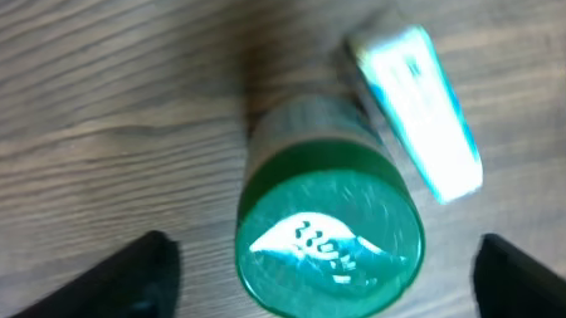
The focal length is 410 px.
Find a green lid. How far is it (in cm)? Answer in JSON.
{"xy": [331, 235], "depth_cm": 13.0}
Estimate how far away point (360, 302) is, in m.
0.14
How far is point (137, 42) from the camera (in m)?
0.19
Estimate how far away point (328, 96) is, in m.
0.20
